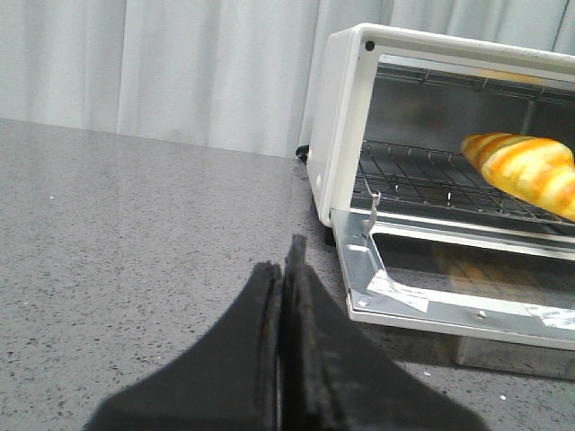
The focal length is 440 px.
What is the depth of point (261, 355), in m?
0.073
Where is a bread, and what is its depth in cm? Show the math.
Position in the image: (532, 168)
Edge pixels: (512, 195), (537, 137)
Apparent size = √((537 − 512)² + (195 − 137)²) = 63 px
Actual size ≈ 5.6 cm
Distance = focal length × actual size / apparent size = 440 × 5.6 / 63 = 39.1 cm
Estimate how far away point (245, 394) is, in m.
0.060
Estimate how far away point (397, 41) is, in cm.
35.6
